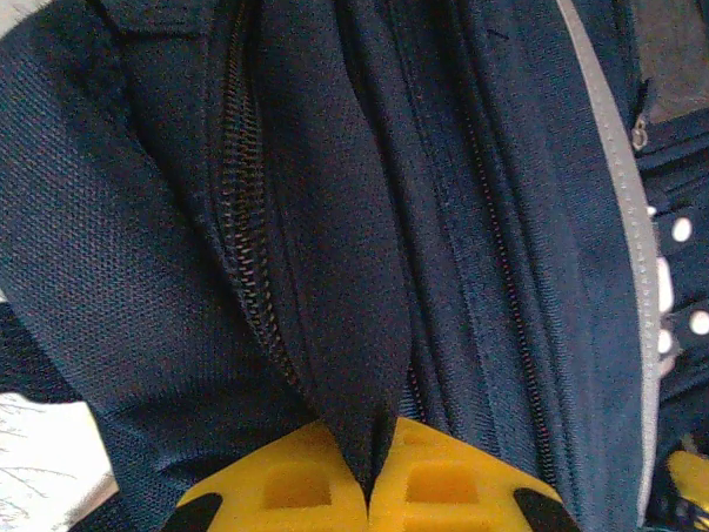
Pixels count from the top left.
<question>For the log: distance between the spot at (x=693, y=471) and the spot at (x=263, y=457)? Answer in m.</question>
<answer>approximately 0.309 m</answer>
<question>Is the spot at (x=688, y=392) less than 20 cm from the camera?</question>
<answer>no</answer>
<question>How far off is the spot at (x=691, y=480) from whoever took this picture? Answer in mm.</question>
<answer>approximately 267 mm</answer>
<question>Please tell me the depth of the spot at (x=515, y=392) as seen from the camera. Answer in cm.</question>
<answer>approximately 11.7 cm</answer>
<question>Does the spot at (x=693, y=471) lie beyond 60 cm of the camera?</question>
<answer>no</answer>
